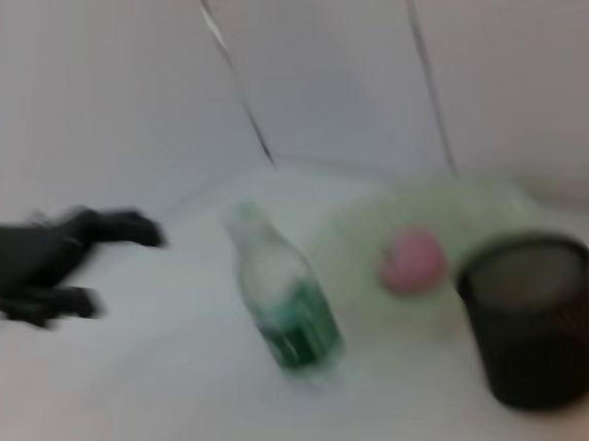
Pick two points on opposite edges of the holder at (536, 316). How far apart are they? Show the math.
Real size ~ 11.8 cm
Edge pixels: (521, 235), (538, 411)
Apparent size = sqrt((538 - 521)**2 + (411 - 235)**2) = 177 px
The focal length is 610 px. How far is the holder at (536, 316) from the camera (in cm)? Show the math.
Depth = focal length * real size / apparent size = 610 * 11.8 / 177 = 40.7 cm
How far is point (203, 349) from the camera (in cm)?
57.4
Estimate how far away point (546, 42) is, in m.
0.518
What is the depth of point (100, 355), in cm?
62.4
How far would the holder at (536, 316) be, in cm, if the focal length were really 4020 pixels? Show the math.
Depth = focal length * real size / apparent size = 4020 * 11.8 / 177 = 268.0 cm
